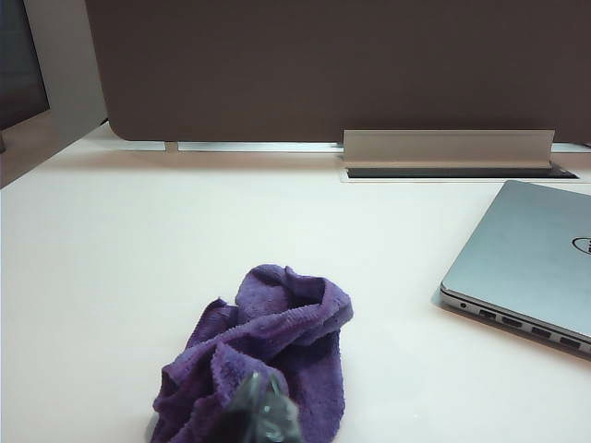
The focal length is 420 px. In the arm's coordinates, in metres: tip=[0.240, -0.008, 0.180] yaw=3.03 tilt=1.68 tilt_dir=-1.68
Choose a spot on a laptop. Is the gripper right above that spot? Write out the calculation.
Laptop: at (520, 274)
Spot straight below the gripper: below the image
Gap right in the image ≈ 0.212 m
Gap up in the image ≈ 0.279 m
Image right, in the arm's axes = (cos(yaw), sin(yaw)) = (cos(3.03), sin(3.03)) = (-0.994, 0.111)
Image up, in the arm's axes = (-sin(yaw), cos(yaw)) = (-0.111, -0.994)
Move = gap right × image right + gap up × image up = 0.212 × (-0.994, 0.111) + 0.279 × (-0.111, -0.994) = (-0.242, -0.254) m
Target = tip + move = (0.240, -0.008) + (-0.242, -0.254) = (-0.002, -0.262) m
Distance to move = √((-0.242)² + (-0.254)²) = 0.351 m
Lined up (within 0.02 m)? 0.351 ≥ 0.02, so no
